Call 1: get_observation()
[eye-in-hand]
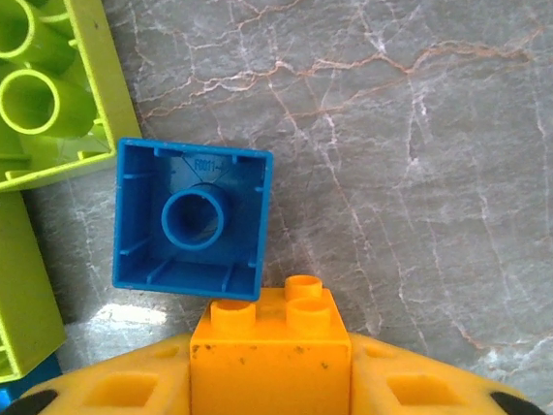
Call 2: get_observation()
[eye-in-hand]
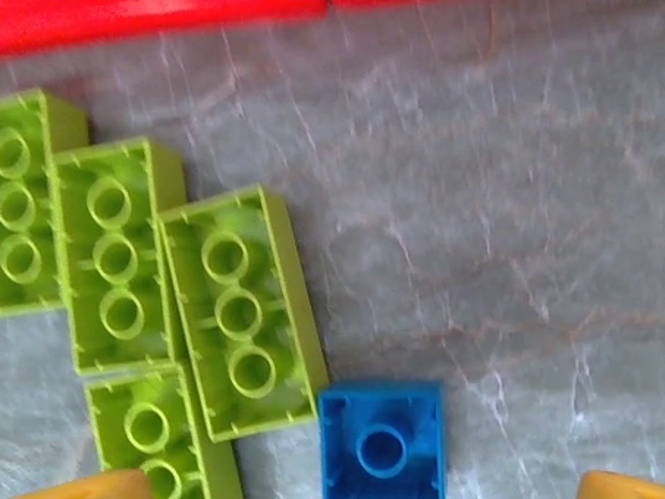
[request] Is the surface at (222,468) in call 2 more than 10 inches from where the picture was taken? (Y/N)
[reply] N
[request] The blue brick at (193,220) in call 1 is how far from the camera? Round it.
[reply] 4 inches
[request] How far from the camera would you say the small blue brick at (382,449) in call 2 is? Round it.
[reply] 6 inches
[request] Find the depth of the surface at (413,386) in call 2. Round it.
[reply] 6 inches
